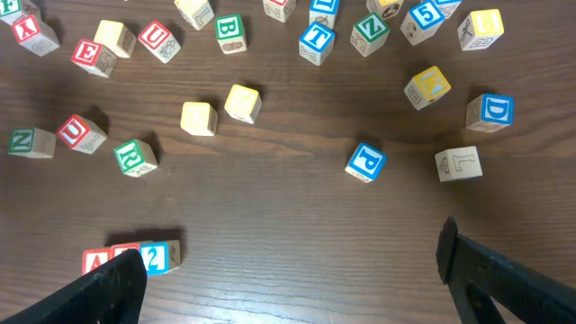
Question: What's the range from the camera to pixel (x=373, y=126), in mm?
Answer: It's 333 millimeters away.

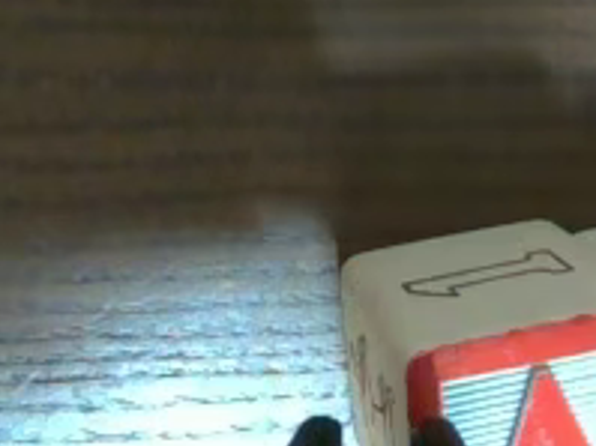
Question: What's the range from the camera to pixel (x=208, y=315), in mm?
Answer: It's 122 millimeters away.

